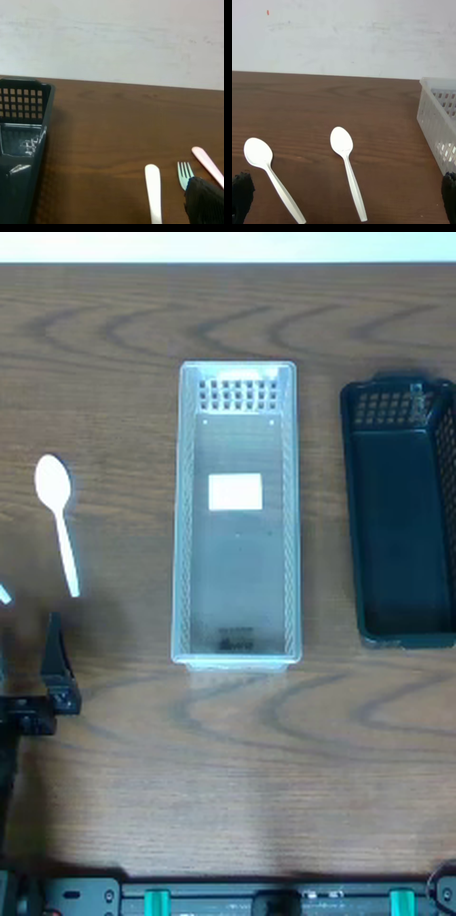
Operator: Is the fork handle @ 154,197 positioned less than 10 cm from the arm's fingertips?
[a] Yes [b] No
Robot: [b]
